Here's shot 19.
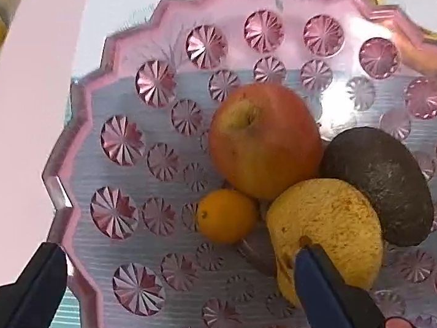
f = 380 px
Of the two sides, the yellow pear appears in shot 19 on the right.
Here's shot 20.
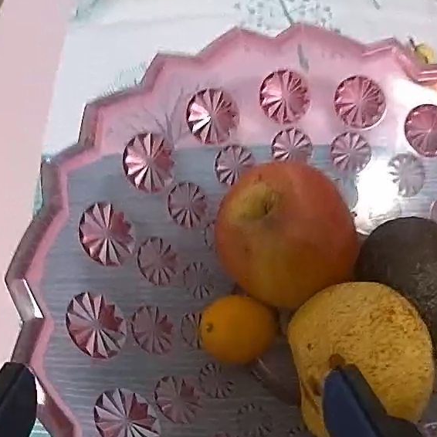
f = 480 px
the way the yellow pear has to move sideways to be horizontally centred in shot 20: left.
